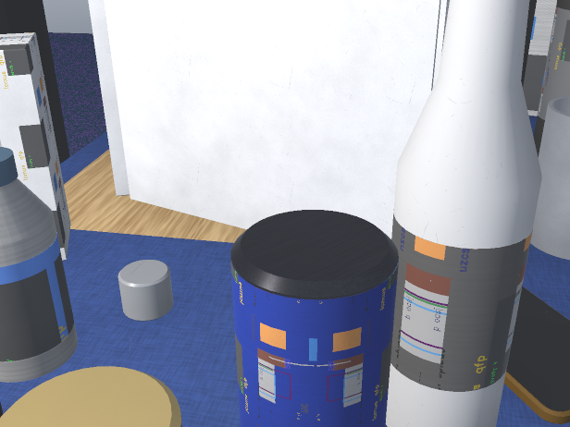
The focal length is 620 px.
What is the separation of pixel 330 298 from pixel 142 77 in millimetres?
350

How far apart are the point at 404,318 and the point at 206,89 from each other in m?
0.270

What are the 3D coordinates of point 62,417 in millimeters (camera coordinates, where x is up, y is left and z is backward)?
(-92, 100, -279)

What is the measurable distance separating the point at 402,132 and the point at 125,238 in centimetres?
23.9

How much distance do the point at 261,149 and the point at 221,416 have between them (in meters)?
0.217

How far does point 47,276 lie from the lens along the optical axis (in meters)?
0.340

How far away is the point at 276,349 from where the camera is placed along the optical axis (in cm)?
23.1

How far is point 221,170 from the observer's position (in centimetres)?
50.4

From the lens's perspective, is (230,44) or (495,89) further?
(230,44)

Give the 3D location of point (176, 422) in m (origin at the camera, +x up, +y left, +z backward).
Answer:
(-0.094, 0.049, -0.279)

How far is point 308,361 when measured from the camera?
0.229 meters

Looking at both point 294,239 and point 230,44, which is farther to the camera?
point 230,44

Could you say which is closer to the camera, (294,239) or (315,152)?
(294,239)

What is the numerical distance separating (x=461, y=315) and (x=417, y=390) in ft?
0.160

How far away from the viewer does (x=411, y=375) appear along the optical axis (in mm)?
291

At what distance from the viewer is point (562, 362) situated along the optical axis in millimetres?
350

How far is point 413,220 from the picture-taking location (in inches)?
10.28

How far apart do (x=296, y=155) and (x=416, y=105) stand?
10.2cm

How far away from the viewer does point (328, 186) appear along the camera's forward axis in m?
0.459

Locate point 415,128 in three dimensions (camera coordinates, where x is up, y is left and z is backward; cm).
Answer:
(3.6, -5.5, -26.1)

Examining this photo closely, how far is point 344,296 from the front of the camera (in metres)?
0.218
